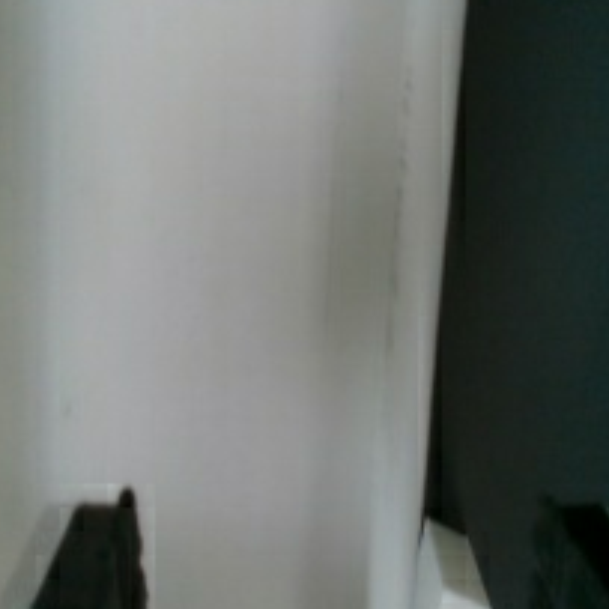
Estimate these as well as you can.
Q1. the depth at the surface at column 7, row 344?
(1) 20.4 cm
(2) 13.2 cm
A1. 1

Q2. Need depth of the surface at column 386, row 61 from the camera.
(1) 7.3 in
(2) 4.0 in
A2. 1

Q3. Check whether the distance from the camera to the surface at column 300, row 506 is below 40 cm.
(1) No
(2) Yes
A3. 2

